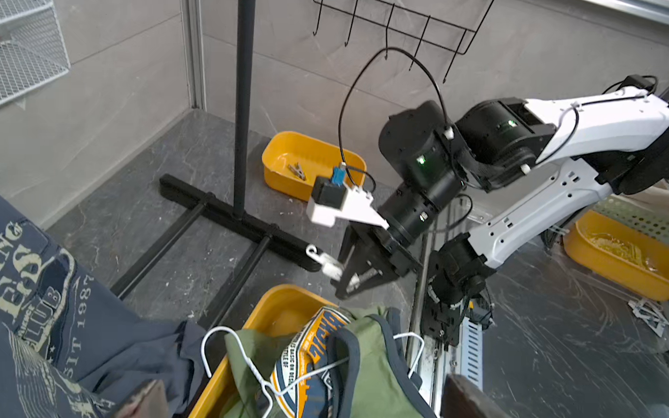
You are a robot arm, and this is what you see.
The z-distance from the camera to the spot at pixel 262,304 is 510 mm.
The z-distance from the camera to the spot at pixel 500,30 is 682 mm.
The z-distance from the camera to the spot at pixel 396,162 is 344 mm.
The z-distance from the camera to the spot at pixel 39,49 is 424 mm.
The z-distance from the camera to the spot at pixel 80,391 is 264 mm.
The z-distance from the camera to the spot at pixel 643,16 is 599 mm.
